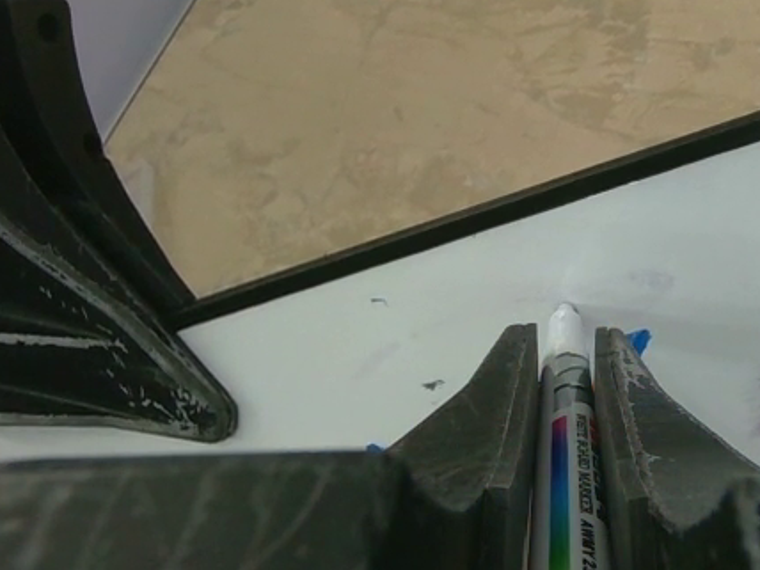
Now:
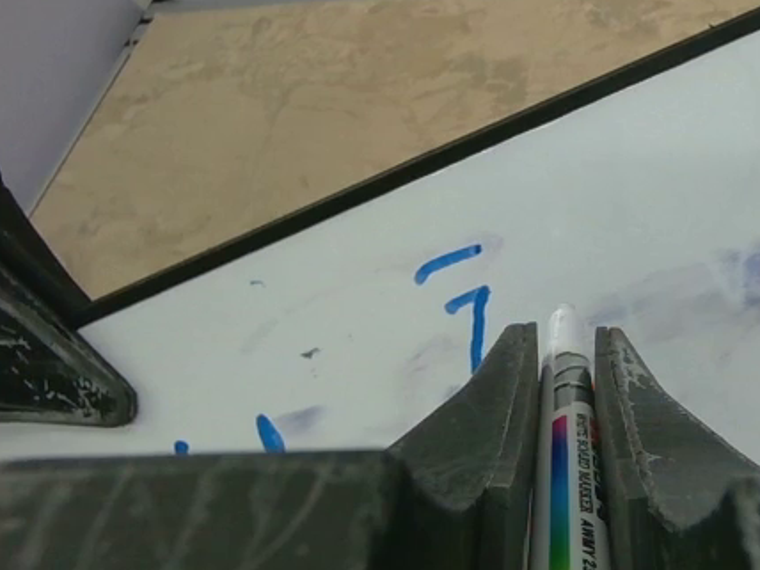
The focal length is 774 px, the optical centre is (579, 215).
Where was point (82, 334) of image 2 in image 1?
[182, 338]
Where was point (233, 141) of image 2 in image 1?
[328, 60]
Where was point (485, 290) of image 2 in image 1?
[645, 334]
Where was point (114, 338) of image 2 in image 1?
[217, 345]
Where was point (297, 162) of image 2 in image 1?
[393, 90]
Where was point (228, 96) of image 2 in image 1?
[324, 11]
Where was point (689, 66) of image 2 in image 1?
out of view
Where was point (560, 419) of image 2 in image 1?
moved
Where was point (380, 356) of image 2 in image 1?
hidden
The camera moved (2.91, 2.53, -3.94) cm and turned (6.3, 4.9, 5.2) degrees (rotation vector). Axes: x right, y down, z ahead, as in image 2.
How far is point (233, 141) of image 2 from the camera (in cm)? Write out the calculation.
In image 1: (328, 60)
Lens distortion: small
Without the rotation = (328, 60) rotated by (-6.3, -4.9, -5.2) degrees = (247, 170)
Parallax in y = 170 - 141 = 29 px
Pixels from centre = 170 - 215 = -45 px
Depth = (focal length * move down - pixels from centre * move ahead) / parallax = (774 * 2.53 - (-45) * (-3.94)) / 29 = (1958.22 - 177.3) / 29 = 1780.92 / 29 = 61.4 cm
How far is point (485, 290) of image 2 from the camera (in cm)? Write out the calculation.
In image 1: (645, 334)
Lens distortion: small
Without the rotation = (645, 334) rotated by (-6.3, -4.9, -5.2) degrees = (594, 419)
Parallax in y = 419 - 290 = 129 px
Pixels from centre = 419 - 215 = 204 px
Depth = (focal length * move down - pixels from centre * move ahead) / parallax = (774 * 2.53 - 204 * (-3.94)) / 129 = (1958.22 - (-803.76)) / 129 = 2761.98 / 129 = 21.4 cm
